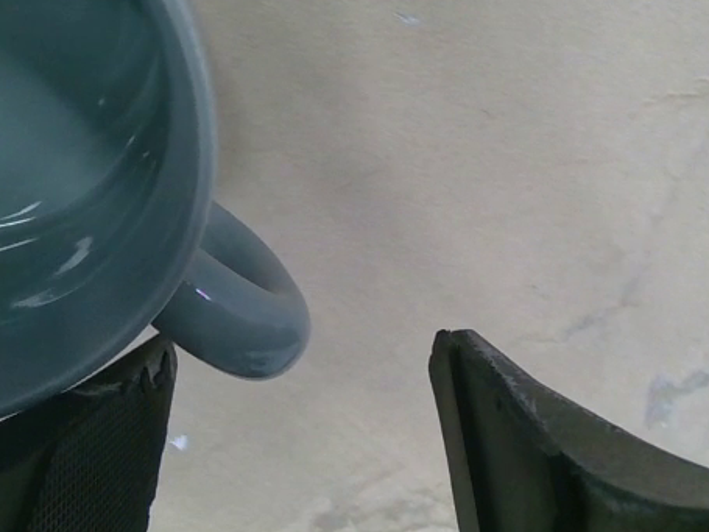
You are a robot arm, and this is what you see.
depth at the point at x=514, y=457 (centimetres): 9.7
depth reading for the point at x=393, y=262 (centimetres): 22.6
distance camera to the point at x=112, y=443 (centimetres): 11.0
distance camera to the point at x=45, y=241 (centimetres): 13.4
depth order the point at x=368, y=446 vs the point at x=625, y=11 - farther: point at x=368, y=446
